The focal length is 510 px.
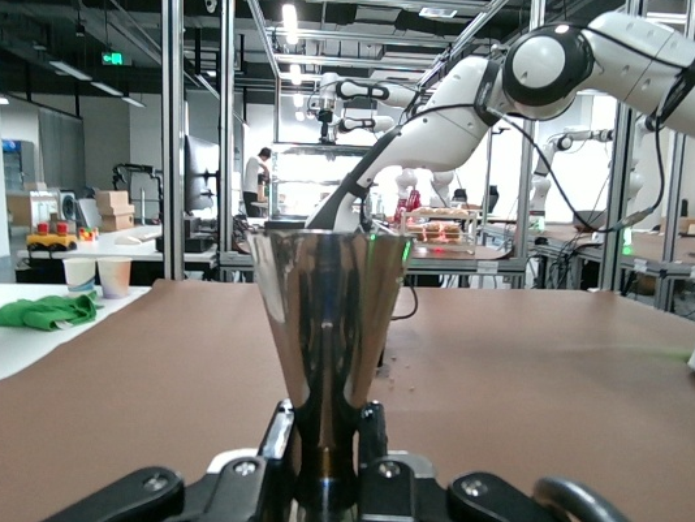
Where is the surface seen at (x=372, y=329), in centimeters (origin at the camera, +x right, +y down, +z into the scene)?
(0.7, 1.8, 13.5)

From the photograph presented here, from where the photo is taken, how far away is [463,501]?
106 millimetres

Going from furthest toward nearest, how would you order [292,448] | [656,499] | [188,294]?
[188,294], [656,499], [292,448]

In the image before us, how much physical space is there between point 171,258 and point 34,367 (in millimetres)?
620

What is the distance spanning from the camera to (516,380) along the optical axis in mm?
687

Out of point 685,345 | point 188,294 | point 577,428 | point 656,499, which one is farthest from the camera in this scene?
point 188,294

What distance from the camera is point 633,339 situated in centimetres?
90.0

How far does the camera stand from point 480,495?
0.108 m

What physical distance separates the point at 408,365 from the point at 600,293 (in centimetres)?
81.0

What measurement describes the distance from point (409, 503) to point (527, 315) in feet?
3.358

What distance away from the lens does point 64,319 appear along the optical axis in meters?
0.928

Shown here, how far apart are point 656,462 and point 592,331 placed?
496 mm

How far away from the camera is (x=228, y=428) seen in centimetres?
53.1

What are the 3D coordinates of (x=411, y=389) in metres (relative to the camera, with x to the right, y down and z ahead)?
(0.084, 0.167, 0.652)

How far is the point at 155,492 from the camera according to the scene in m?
0.104

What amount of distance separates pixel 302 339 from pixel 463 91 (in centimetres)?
68.8

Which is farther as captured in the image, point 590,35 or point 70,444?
point 590,35

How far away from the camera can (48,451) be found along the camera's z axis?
1.573ft

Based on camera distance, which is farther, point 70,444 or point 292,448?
point 70,444

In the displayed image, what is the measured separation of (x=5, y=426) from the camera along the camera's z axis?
1.718 ft

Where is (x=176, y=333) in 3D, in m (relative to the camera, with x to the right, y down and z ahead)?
(-0.289, 0.123, 0.859)

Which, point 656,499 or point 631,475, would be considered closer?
point 656,499
